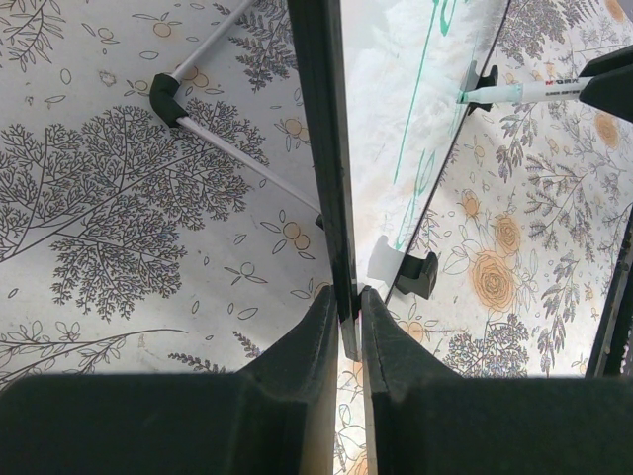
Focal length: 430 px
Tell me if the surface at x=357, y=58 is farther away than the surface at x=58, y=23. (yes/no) No
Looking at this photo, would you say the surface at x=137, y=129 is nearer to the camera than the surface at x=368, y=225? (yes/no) No
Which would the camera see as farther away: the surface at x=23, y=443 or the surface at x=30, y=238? surface at x=30, y=238
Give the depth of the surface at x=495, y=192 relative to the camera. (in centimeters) 30.1
